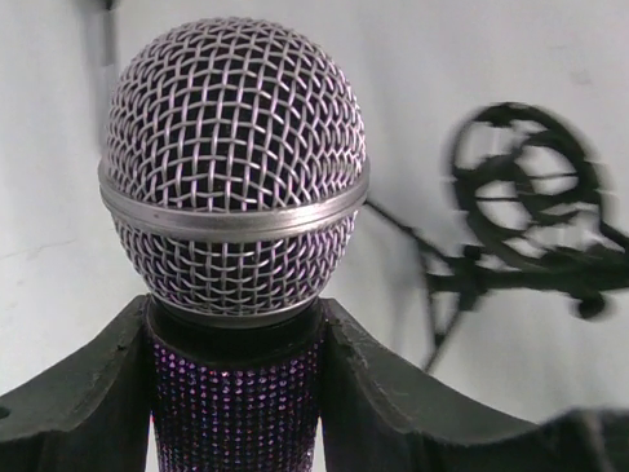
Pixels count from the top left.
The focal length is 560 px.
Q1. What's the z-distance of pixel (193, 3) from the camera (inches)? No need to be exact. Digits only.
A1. 17

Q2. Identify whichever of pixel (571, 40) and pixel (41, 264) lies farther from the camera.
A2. pixel (571, 40)

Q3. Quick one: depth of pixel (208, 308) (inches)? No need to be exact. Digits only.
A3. 4

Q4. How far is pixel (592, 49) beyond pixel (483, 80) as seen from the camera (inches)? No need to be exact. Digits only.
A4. 3

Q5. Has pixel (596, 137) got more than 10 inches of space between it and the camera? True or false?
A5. True.

